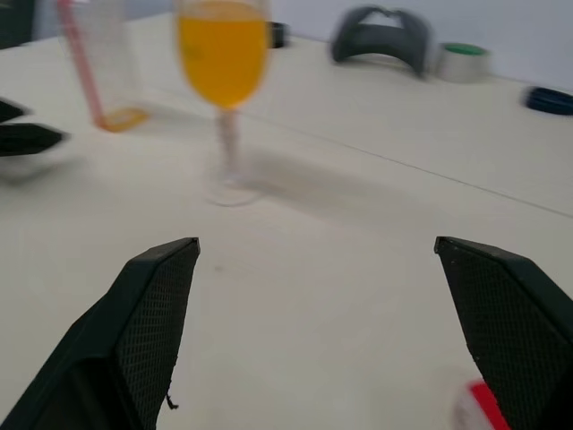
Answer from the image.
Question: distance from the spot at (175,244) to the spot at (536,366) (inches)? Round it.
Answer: Around 3in

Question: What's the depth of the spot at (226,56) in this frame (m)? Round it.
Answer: Around 0.23m

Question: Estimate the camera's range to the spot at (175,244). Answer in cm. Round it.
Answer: Around 9cm

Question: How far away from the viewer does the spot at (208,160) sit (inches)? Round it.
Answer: Around 14in

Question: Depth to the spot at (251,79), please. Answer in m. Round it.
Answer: Around 0.25m

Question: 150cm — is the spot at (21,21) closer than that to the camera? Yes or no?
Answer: Yes

